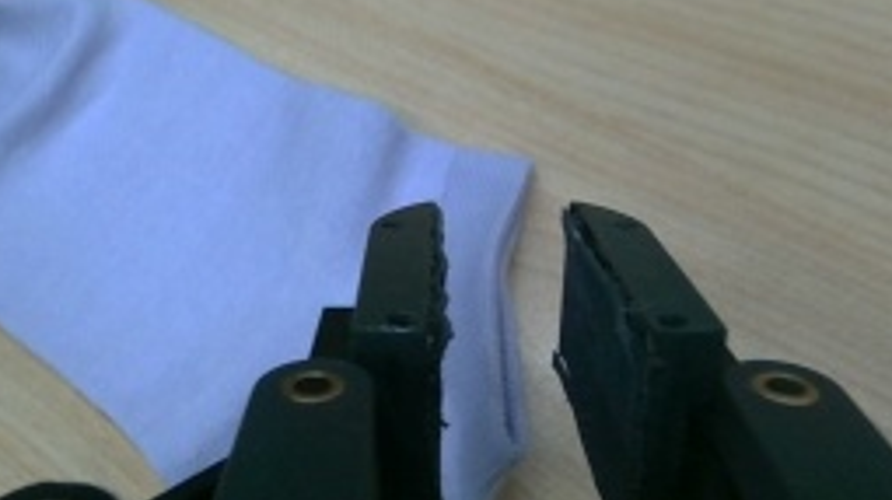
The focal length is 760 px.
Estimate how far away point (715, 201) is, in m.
0.152
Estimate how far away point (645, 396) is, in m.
0.075
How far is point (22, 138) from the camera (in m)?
0.182
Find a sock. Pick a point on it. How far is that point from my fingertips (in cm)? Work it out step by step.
Where the fingertips would meet: at (496, 260), depth ~ 11.2 cm
Sock: at (134, 190), depth ~ 17.2 cm
Forward = object depth - fingertip depth = 17.2 - 11.2 = 6.0 cm
Right of the fingertips ~ -7.7 cm
Down from the fingertips ~ -1.2 cm
Distance = sqrt(forward**2 + right**2 + down**2) = sqrt(6.0**2 + (-7.7)**2 + (-1.2)**2) = 9.8 cm
